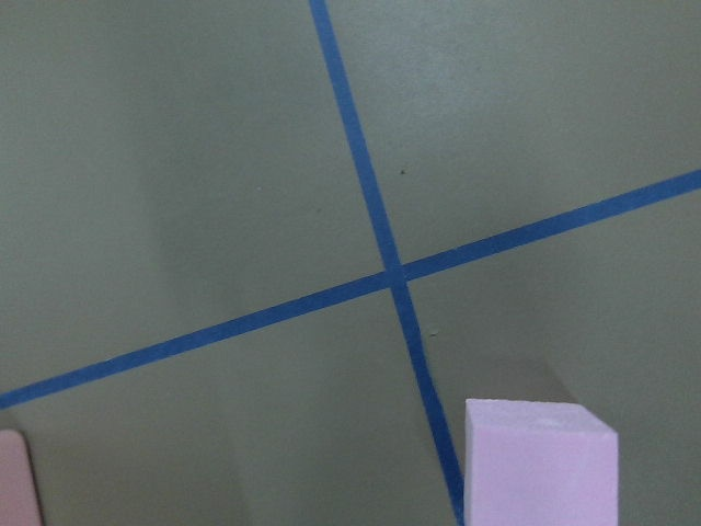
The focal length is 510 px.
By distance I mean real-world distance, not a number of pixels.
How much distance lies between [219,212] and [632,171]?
0.810 ft

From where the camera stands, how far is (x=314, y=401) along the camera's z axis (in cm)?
30.5

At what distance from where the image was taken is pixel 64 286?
33.5cm

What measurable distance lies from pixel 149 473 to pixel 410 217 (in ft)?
0.75

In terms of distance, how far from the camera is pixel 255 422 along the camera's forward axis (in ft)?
1.01

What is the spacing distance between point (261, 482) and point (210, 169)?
0.20 m

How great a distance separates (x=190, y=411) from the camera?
0.32 meters

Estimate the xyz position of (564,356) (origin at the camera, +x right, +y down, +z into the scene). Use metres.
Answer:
(0.121, 0.054, 0.286)

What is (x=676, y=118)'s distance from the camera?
284 millimetres

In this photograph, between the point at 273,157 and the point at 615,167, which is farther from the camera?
the point at 273,157

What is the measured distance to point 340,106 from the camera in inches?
12.43

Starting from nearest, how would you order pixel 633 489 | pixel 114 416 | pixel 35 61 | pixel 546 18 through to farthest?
pixel 633 489
pixel 546 18
pixel 114 416
pixel 35 61

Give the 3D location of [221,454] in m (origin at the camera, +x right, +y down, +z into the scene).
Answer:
(-0.079, 0.119, 0.311)

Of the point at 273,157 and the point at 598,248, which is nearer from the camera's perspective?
the point at 598,248

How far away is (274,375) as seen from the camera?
0.31 metres

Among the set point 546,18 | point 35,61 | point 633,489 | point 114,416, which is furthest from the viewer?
point 35,61

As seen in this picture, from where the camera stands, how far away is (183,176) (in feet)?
1.08

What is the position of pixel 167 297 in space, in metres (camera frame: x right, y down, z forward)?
(-0.118, 0.023, 0.323)

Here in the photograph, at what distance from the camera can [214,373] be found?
12.41 inches

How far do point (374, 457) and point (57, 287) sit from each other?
23.4 cm

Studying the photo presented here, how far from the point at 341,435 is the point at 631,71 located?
27.1cm

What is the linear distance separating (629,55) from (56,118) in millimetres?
369

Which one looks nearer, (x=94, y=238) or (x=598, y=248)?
(x=598, y=248)
